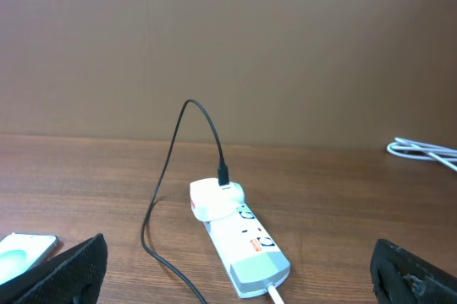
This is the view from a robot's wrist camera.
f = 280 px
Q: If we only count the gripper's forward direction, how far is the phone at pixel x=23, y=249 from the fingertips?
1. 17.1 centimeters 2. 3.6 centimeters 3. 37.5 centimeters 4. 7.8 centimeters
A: 1
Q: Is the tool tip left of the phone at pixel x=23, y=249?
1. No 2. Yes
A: 1
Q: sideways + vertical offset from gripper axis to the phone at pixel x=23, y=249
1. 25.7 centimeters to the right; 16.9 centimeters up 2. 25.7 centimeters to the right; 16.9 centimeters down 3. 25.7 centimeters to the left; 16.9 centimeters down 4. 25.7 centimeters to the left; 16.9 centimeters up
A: 3
